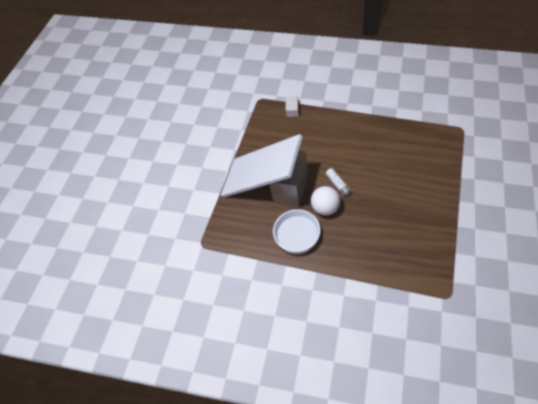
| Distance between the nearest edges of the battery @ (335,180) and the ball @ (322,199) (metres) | 0.013 metres |
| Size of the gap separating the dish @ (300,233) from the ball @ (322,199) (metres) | 0.007 metres |
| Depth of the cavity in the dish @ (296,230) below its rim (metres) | 0.013 metres |
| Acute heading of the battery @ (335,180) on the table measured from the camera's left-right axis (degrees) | 60° |
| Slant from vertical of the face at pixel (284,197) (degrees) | 0° |
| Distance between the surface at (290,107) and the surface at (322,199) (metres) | 0.207 metres |
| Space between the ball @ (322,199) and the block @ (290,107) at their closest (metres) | 0.168 metres |
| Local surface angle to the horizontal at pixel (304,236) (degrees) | 0° |
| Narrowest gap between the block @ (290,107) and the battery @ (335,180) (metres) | 0.132 metres |
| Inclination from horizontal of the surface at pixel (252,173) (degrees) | 37° |
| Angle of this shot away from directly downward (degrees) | 31° |
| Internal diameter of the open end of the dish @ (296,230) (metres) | 0.064 metres |
